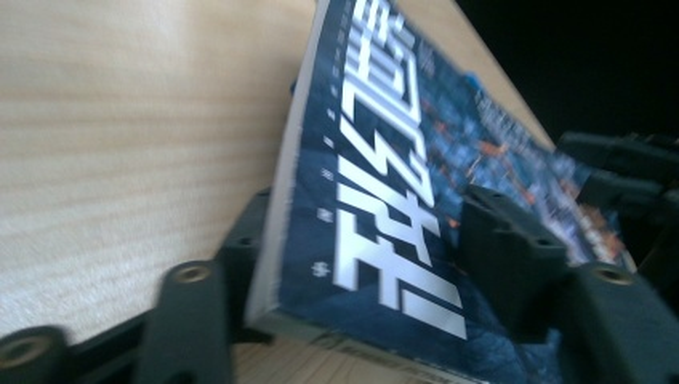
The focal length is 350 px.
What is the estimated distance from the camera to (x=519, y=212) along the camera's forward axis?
0.277ft

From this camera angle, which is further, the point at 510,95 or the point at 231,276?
the point at 510,95

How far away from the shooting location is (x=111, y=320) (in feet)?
0.312

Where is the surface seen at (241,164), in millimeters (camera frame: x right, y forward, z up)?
(-42, 148, 12)

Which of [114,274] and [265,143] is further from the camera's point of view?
[265,143]

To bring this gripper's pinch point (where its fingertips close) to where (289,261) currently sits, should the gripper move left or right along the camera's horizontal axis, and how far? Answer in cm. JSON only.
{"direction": "left", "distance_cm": 1.8}

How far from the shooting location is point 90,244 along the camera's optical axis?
0.331 feet

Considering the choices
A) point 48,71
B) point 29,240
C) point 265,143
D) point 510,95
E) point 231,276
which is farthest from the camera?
point 510,95

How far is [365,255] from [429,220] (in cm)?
2.9

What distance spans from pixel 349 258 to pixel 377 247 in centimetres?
2.3

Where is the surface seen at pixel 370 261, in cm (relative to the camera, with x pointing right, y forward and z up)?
(0.7, 7.7, -1.5)

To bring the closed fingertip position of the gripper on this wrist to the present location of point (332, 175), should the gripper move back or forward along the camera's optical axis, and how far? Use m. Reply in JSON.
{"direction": "back", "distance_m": 0.034}

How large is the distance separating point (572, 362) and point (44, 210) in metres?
0.135

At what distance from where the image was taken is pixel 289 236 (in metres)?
0.062

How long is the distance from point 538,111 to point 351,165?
2.627 feet

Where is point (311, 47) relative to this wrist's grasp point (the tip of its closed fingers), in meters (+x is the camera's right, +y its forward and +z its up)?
(-0.020, 0.012, 0.060)

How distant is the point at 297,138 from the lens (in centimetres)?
7.8

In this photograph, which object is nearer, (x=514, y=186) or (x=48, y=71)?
(x=48, y=71)

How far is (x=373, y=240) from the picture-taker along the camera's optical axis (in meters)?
0.087

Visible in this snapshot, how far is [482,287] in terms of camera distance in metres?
0.086

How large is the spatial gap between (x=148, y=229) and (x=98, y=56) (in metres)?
0.073

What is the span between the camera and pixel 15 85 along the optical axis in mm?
109

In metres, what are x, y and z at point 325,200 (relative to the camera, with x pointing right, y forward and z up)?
(-0.003, 0.073, -0.002)

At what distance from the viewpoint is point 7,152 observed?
0.326 ft

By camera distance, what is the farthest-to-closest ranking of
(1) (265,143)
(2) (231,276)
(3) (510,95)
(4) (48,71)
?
(3) (510,95)
(1) (265,143)
(4) (48,71)
(2) (231,276)

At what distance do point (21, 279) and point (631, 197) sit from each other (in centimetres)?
30.1

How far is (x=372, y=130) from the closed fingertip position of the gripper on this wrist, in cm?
2.9
